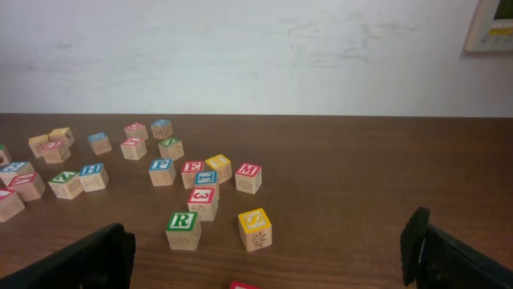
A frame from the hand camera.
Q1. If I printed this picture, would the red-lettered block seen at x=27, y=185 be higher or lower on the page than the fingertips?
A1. Higher

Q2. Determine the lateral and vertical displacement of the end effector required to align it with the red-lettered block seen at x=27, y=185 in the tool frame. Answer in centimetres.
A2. Left: 33.6 cm / down: 14.2 cm

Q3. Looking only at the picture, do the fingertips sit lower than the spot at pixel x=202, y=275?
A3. No

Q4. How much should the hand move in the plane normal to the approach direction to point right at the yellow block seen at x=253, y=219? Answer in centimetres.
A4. Left: 0.2 cm / down: 12.9 cm

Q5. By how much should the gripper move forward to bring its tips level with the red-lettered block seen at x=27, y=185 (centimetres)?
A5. 24.6 cm

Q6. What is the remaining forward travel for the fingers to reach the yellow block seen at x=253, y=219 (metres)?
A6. 0.160 m

